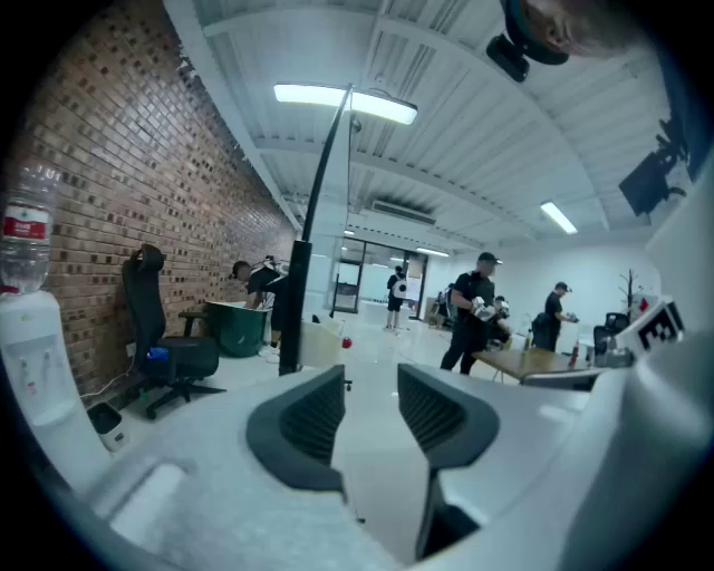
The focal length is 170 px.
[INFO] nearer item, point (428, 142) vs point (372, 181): Point (428, 142).
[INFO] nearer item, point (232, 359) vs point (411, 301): Point (232, 359).
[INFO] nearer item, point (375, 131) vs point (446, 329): Point (375, 131).
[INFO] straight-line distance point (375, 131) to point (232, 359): 2.8m.
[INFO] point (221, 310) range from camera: 1.3m.
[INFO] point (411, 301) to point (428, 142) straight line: 3.5m.
